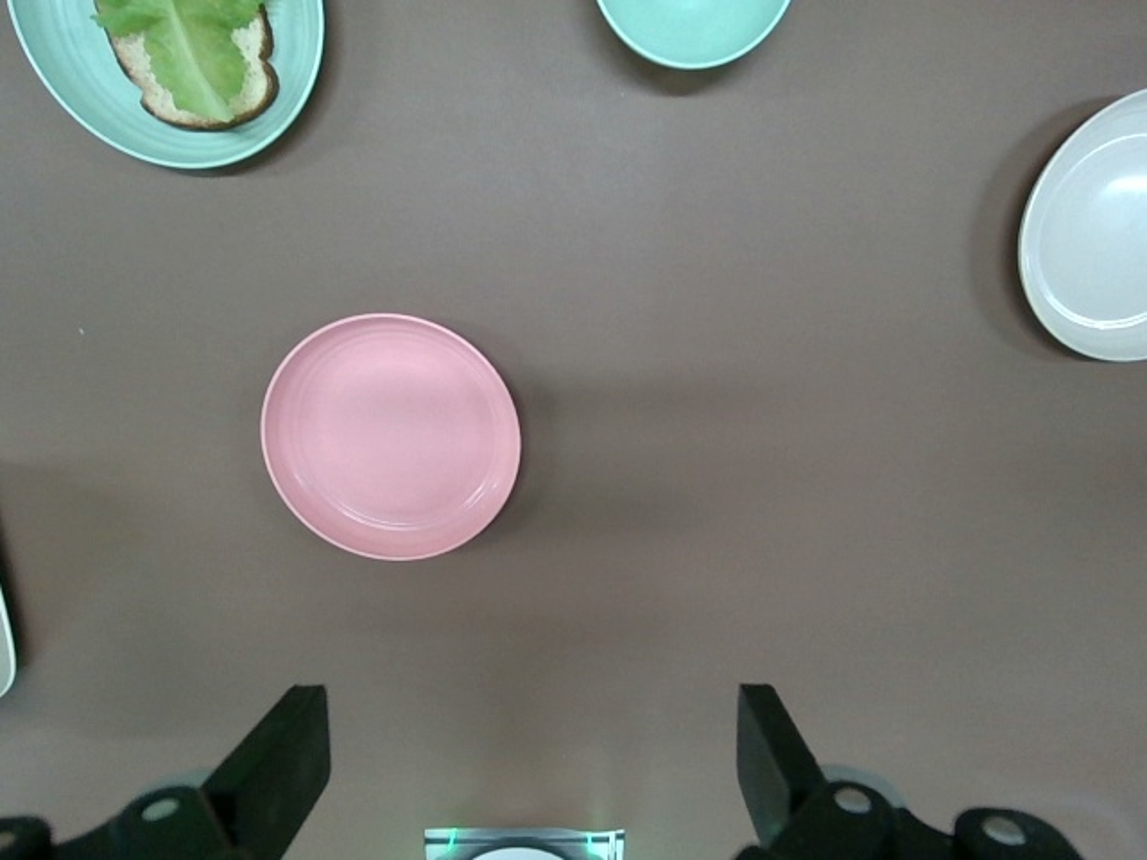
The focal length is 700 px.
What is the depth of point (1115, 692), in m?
0.644
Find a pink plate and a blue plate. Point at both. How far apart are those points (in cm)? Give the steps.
Pink plate: at (391, 438), depth ≈ 55.4 cm
Blue plate: at (65, 45), depth ≈ 46.0 cm
Offset in the image plane ≈ 32.5 cm
Depth offset = 55.4 − 46.0 = 9.4 cm
Straight-line distance = √(offset in the image plane² + depth offset²) = √(32.5² + 9.4²) = 33.8 cm
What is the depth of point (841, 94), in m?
0.495
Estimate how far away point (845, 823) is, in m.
0.099
